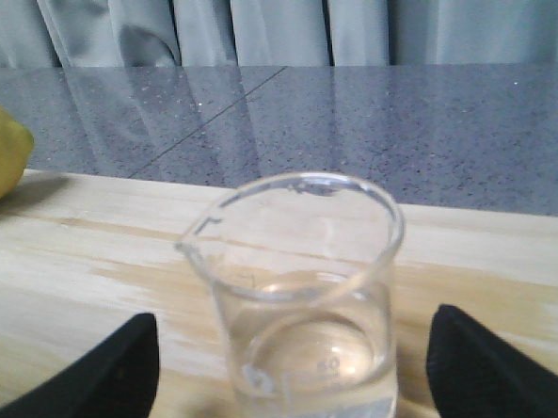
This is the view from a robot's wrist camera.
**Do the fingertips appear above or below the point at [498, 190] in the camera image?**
below

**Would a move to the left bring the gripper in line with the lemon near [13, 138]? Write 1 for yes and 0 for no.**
1

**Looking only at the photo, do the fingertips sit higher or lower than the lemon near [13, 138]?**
lower

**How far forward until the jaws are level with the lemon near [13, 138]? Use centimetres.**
15.2

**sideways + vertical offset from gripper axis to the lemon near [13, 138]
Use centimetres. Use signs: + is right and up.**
[-15.1, 2.2]

